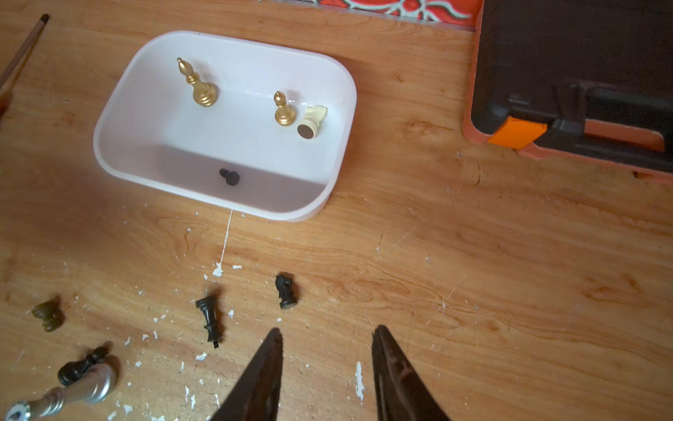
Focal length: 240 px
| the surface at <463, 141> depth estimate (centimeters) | 28 |
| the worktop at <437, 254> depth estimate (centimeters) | 25 |
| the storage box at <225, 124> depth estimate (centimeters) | 30 |
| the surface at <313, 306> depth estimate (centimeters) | 24 |
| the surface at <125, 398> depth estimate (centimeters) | 23 |
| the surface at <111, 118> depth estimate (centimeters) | 24 |
